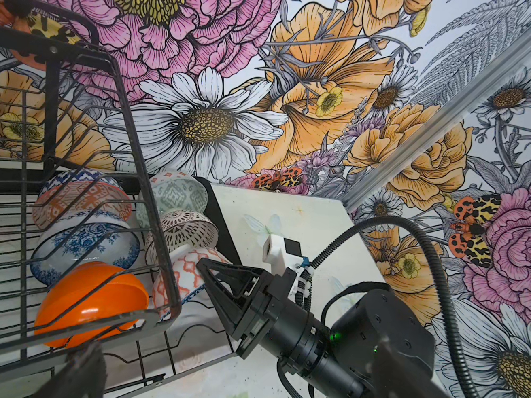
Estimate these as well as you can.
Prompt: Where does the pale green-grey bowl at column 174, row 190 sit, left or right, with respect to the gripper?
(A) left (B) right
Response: A

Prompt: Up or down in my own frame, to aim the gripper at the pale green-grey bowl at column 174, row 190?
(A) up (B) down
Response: B

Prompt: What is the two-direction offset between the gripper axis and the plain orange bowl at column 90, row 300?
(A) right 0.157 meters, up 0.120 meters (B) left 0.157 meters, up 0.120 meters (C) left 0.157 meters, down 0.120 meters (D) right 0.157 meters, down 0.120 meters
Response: C

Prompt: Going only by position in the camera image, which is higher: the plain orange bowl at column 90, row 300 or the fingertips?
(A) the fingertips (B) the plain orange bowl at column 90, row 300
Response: B

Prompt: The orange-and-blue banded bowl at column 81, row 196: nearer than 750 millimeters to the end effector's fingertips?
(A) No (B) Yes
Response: B

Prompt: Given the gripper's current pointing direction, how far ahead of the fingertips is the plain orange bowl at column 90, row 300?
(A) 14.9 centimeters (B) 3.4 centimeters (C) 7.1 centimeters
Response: A

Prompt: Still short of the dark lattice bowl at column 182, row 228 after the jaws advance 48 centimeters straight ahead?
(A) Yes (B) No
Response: B

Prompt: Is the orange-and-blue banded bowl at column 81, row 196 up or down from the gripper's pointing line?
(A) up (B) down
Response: B

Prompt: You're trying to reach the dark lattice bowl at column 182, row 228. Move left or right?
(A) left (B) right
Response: A

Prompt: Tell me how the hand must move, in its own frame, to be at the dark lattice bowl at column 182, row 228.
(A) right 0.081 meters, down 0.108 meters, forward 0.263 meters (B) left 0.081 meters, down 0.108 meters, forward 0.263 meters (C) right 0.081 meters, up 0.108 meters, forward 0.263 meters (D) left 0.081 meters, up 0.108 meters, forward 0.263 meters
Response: B

